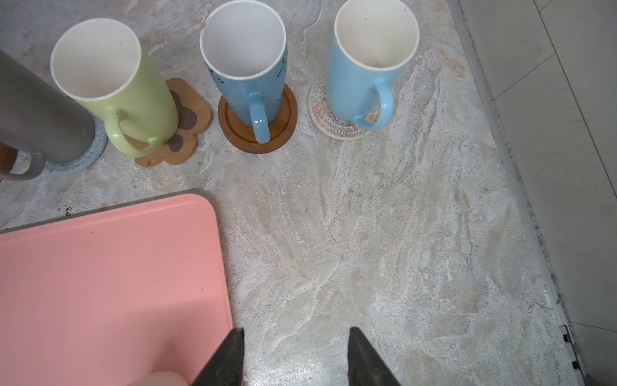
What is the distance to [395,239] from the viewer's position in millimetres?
302

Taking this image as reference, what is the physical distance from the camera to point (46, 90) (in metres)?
0.241

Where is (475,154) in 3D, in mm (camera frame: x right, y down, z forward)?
(231, -48, 343)

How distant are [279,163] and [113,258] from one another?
0.238 metres

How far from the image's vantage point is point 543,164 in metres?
0.361

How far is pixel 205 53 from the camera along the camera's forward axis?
0.216 m

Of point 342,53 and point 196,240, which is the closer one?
point 342,53

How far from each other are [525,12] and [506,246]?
0.312 metres

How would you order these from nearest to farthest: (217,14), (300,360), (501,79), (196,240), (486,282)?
(217,14) < (300,360) < (196,240) < (486,282) < (501,79)

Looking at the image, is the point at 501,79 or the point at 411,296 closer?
the point at 411,296

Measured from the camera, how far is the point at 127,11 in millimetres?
354

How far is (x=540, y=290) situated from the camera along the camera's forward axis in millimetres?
303

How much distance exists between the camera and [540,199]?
368 mm

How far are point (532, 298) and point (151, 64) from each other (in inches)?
19.97

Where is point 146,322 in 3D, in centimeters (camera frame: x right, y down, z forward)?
(-19.3, 14.4, 24.6)

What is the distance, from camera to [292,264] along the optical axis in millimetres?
281

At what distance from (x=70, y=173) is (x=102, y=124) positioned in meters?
0.074
